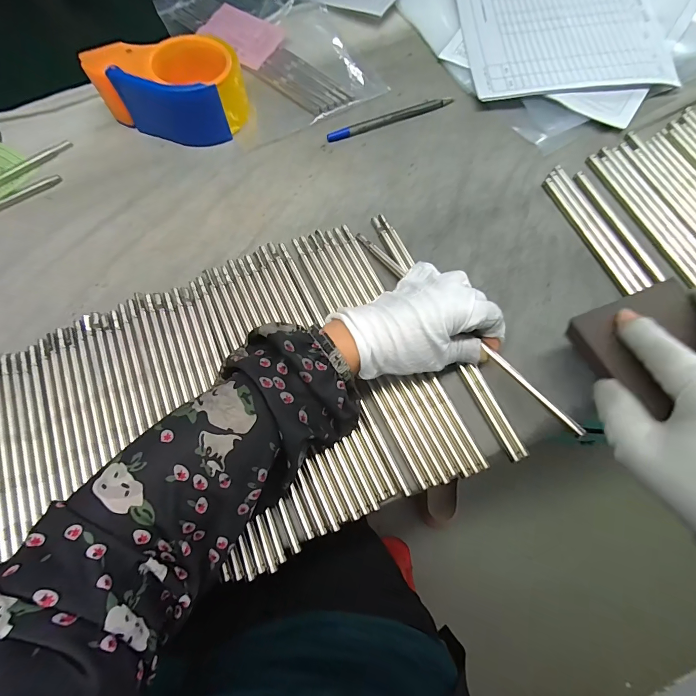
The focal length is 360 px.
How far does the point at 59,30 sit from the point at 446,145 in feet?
2.280

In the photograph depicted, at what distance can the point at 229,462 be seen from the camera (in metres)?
0.200

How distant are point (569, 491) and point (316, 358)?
1055 mm

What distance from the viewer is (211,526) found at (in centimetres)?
20.7

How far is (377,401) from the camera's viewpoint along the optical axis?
28.4cm

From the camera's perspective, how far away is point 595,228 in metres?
0.336

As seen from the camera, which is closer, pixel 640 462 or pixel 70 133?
pixel 640 462

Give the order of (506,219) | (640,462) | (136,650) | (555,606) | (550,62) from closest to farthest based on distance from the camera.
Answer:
(136,650), (640,462), (506,219), (550,62), (555,606)

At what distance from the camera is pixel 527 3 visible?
0.425 m

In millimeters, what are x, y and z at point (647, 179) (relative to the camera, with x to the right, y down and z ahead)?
(290, -164, 354)

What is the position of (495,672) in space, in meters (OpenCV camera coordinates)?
(0.372, 0.821, 0.919)

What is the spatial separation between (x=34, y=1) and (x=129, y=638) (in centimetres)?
87.6

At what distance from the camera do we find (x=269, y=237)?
1.128 ft

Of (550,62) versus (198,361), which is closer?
(198,361)

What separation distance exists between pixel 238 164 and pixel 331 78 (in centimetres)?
14.7

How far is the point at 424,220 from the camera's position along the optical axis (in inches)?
13.57

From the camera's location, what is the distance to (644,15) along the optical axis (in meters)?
0.408

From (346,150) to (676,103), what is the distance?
0.346 m

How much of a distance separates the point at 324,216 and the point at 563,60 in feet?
1.031

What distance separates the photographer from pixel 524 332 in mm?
306

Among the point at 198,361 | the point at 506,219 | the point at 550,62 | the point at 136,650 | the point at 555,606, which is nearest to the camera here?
the point at 136,650

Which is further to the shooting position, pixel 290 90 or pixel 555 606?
pixel 555 606

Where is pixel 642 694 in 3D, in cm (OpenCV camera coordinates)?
(68.2, 80.3, 84.4)
